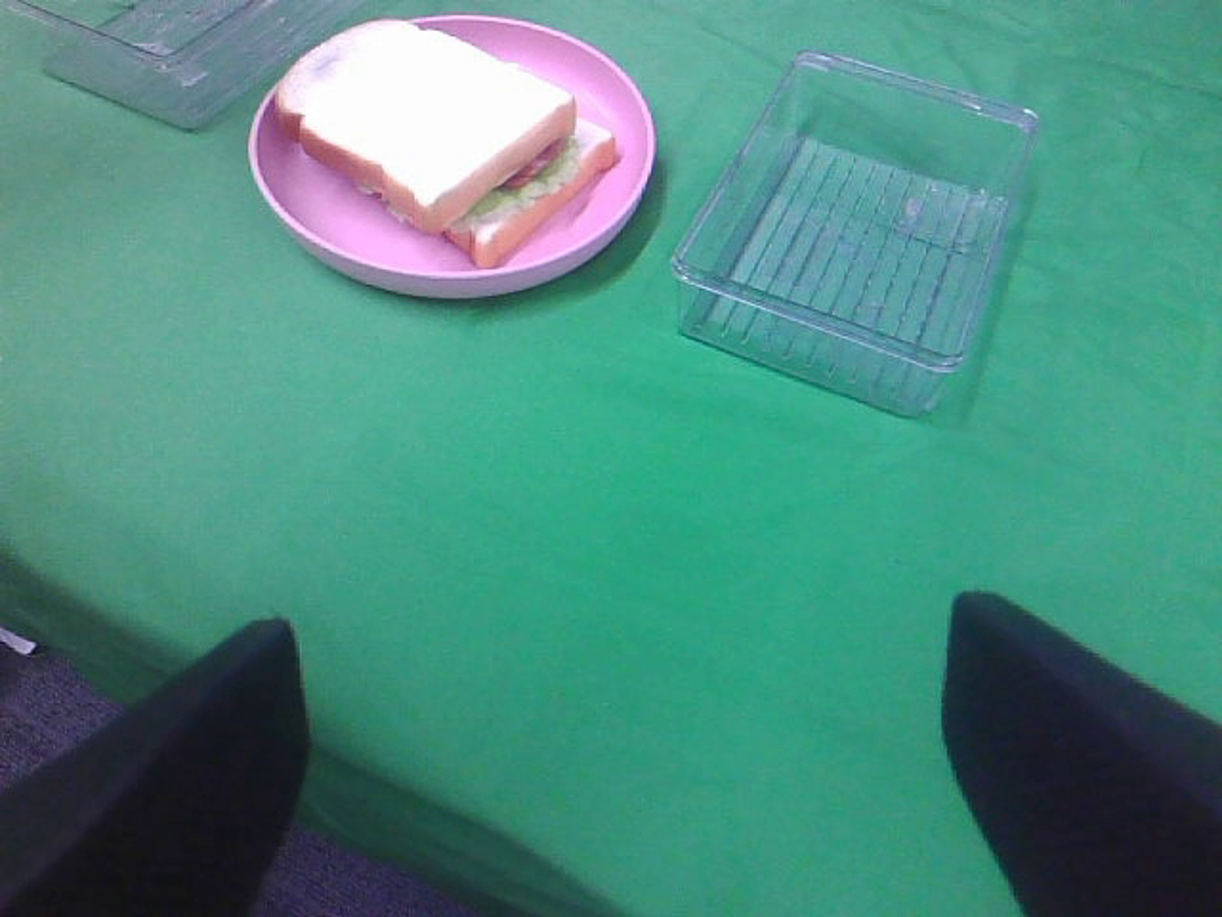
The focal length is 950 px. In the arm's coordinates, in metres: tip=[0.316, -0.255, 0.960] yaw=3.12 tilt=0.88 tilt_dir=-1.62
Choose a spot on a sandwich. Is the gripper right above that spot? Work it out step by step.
Sandwich: at (430, 125)
Spot straight below the gripper: (572, 860)
Gap right in the picture: about -0.075 m
Gap up in the picture: about 0.342 m
Picture right, in the arm's axes = (cos(yaw), sin(yaw)) = (cos(3.12), sin(3.12)) = (-1.000, 0.022)
Picture up, in the arm's axes = (-sin(yaw), cos(yaw)) = (-0.022, -1.000)
Move = gap right * picture right + gap up * picture up = -0.075 * (-1.000, 0.022) + 0.342 * (-0.022, -1.000) = (0.067, -0.344) m
New position = tip + move = (0.316, -0.255) + (0.067, -0.344) = (0.383, -0.599) m
Length of the move = sqrt(0.067^2 + (-0.344)^2) = 0.350 m
Lined up (within 0.02 m)? 0.350 >= 0.02, so no
